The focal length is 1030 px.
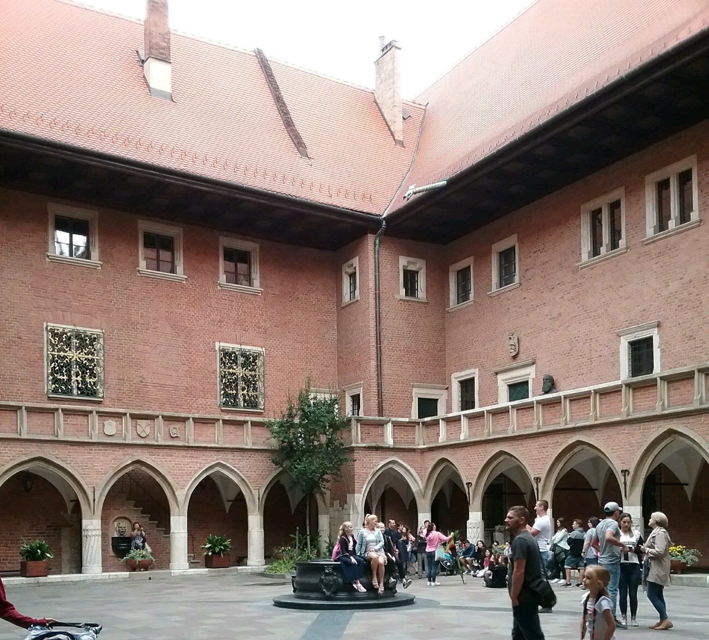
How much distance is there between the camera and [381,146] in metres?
31.7

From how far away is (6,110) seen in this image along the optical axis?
24.5 metres

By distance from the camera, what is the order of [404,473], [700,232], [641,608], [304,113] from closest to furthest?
[641,608], [700,232], [404,473], [304,113]

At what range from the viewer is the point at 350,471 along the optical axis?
85.3ft

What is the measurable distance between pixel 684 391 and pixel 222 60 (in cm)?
1879

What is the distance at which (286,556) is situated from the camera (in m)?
25.0

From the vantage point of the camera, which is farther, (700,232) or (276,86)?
(276,86)

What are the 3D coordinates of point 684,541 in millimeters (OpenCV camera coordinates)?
(6990, 4693, 21891)

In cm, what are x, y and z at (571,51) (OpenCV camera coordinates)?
(562, -696, 2677)

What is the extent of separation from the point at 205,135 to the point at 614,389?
1346 centimetres

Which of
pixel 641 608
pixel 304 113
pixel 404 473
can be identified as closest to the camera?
pixel 641 608

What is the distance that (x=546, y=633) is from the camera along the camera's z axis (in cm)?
1170

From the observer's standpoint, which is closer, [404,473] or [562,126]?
[562,126]

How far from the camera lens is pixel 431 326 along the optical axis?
29.1 metres

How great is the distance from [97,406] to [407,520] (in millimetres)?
9064

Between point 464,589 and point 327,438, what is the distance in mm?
7576

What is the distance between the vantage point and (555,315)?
25.2m

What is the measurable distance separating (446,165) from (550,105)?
438 centimetres

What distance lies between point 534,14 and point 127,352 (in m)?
15.6

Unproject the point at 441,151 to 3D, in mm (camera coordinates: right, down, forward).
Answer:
(2493, -4851, 29734)

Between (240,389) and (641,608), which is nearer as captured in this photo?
(641,608)

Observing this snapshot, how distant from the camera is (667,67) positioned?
64.2ft

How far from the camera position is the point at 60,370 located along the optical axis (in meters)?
24.9
